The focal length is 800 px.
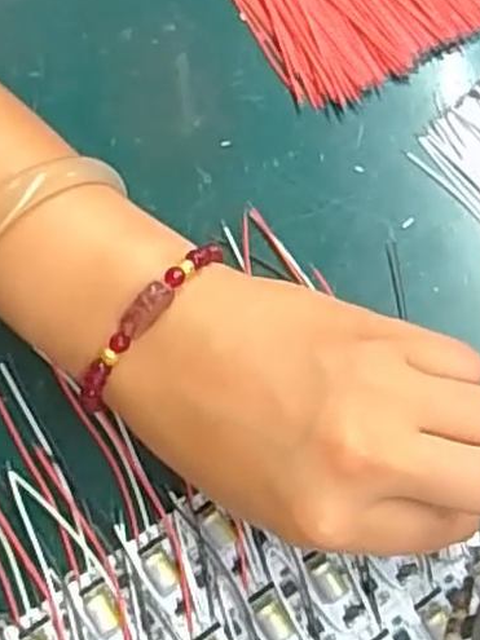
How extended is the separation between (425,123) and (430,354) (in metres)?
0.128

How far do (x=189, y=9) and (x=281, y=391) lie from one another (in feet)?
0.652

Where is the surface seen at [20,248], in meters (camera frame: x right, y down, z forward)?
(-0.063, -0.022, 0.248)

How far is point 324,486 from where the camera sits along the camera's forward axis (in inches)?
8.51

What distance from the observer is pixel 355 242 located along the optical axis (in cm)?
31.3

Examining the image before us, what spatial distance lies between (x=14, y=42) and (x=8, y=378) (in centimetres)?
14.4

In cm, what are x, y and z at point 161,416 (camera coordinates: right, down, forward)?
(-2.2, 2.7, 24.3)

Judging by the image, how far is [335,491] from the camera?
216 millimetres

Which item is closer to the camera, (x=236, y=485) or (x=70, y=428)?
(x=236, y=485)

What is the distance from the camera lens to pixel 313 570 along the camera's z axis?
0.281 m

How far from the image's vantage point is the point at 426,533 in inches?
9.43

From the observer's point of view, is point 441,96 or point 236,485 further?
point 441,96

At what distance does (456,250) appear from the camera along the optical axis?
0.308 m

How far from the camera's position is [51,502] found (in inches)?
11.65

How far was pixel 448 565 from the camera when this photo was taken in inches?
11.05

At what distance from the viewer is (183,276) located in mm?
242

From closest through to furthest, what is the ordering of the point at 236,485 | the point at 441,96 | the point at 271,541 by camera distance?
the point at 236,485, the point at 271,541, the point at 441,96

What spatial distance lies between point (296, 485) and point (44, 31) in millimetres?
233

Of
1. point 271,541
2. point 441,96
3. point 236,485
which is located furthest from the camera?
point 441,96

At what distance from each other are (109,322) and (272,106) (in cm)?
13.3

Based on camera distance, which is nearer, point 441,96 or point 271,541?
point 271,541

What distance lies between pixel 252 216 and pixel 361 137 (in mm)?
57

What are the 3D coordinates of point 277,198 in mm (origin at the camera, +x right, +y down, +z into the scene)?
(16, -50, 321)
